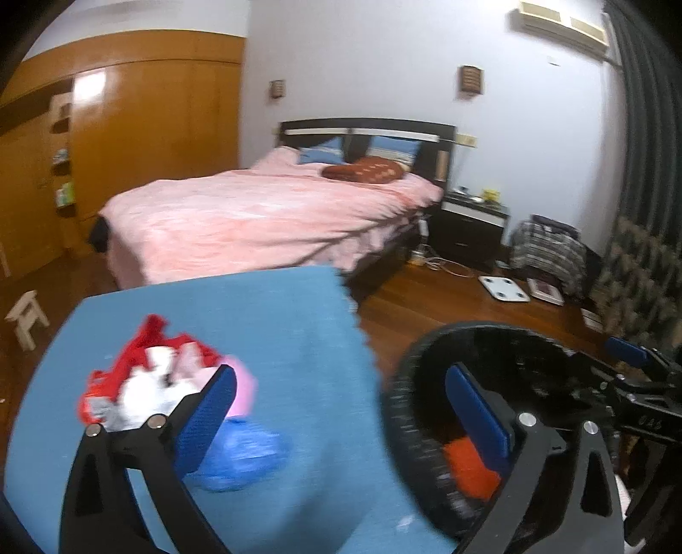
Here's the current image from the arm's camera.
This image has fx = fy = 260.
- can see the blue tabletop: Y
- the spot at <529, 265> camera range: 1.5 metres
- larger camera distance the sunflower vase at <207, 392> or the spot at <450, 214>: not visible
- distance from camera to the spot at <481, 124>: 1.5 metres
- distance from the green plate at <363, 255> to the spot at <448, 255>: green plate not found
